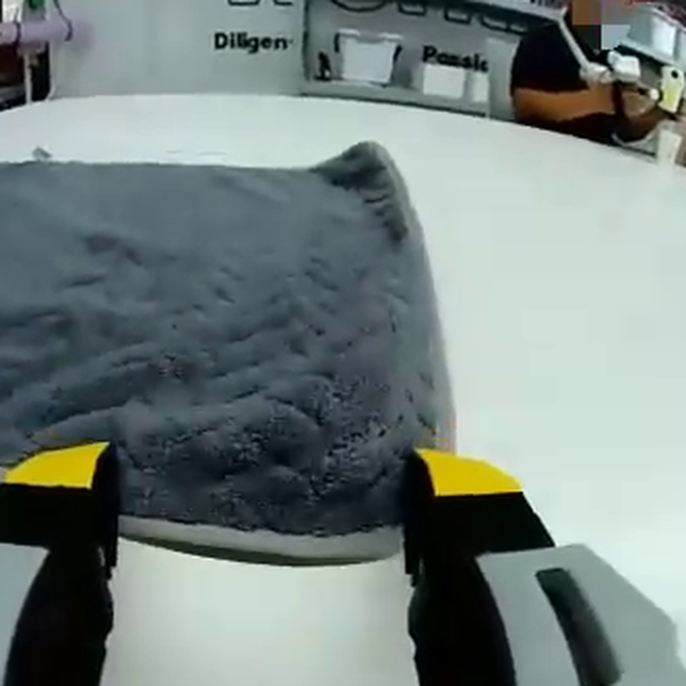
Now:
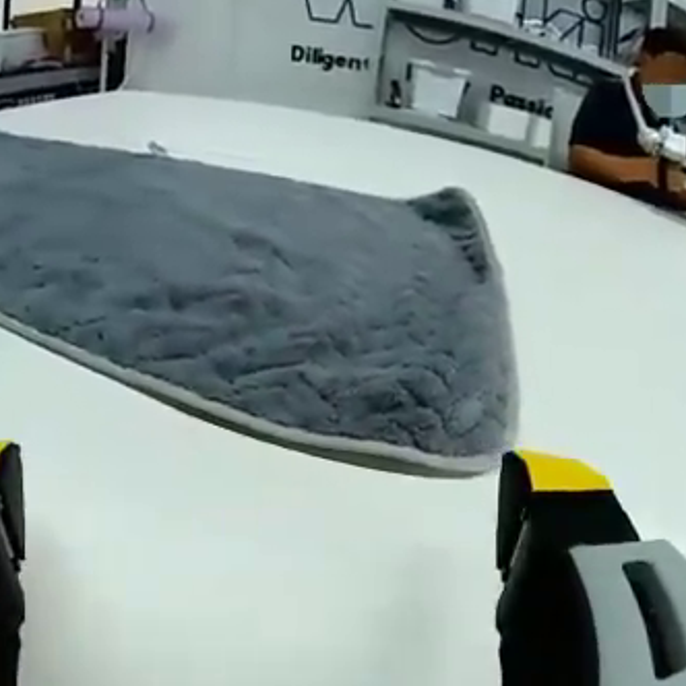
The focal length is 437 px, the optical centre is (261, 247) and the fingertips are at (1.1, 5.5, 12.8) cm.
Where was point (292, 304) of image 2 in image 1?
[127, 318]
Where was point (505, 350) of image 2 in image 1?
[428, 348]
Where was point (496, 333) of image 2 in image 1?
[414, 324]
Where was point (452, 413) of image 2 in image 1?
[331, 467]
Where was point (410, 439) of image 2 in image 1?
[258, 518]
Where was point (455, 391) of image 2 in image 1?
[336, 433]
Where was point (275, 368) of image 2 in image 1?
[88, 414]
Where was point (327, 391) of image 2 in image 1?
[141, 454]
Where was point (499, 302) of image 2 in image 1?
[418, 277]
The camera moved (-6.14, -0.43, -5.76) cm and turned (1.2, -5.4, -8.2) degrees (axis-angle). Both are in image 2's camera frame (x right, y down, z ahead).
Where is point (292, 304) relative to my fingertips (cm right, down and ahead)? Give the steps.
In image 1: (127, 318)
Lens distortion: small
With the camera's turn undone = (127, 318) rotated by (-1.2, 5.4, 8.2) degrees = (161, 309)
Shift in x = 161 - 292 = -131 px
Pixels from centre = 161 - 261 = -100 px
Depth = (focal length · move right - pixels from centre · move ahead) / shift = (437 · (-6.14) - (-100) · (-5.76)) / (-131) = (-2683.18 - 576) / (-131) = -3259.18 / (-131) = 24.9 cm
Right of the camera = (x - centre x) · depth / focal length = (292 - 261) · 24.9 / 437 = 1.8 cm
Down from the camera = (y - centre y) · depth / focal length = (304 - 247) · 24.9 / 437 = 3.2 cm
From the fingertips = (right, down, depth) - fingertips = (1.8, 3.2, 24.9) - (1.1, 5.5, 12.8) = (0.7, -2.3, 12.1) cm
Would the fingertips close on that exact spot? no
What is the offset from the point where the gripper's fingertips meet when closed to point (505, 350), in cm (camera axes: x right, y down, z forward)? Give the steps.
In image 1: (428, 348)
Lens distortion: too large to triangulate
Estimated depth ≈ 20.9 cm
Right of the camera ≈ 13.4 cm
Down from the camera ≈ 5.7 cm
From the fingertips = (right, down, depth) - fingertips = (13.4, 5.7, 20.9) - (1.1, 5.5, 12.8) = (12.3, 0.2, 8.1) cm
Would the fingertips close on that exact spot? no
